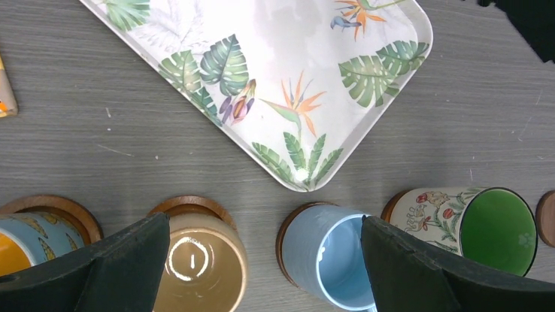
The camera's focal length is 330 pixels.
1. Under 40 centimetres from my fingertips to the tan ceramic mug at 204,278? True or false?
True
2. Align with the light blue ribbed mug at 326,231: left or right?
Right
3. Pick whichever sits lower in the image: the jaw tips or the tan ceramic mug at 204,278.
The tan ceramic mug at 204,278
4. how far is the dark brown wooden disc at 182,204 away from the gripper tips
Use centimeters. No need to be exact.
22 centimetres
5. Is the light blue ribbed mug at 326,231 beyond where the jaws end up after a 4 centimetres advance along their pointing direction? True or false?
True
